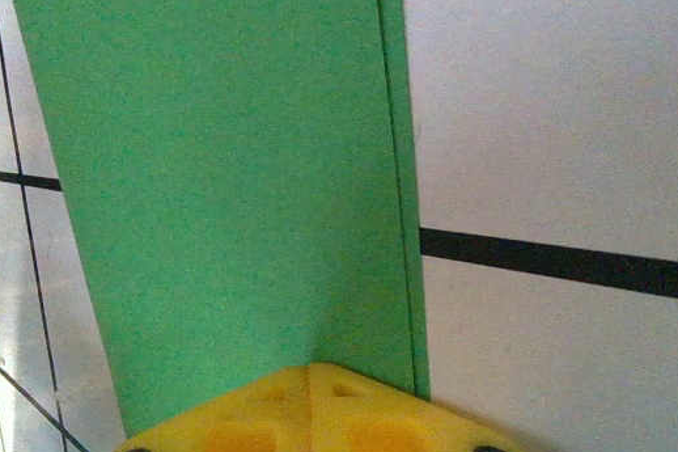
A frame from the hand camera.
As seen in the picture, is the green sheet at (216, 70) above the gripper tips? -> yes
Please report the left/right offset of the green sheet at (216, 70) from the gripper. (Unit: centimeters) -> left 1.5 cm
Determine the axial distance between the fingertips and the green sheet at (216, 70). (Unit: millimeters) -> approximately 15 mm
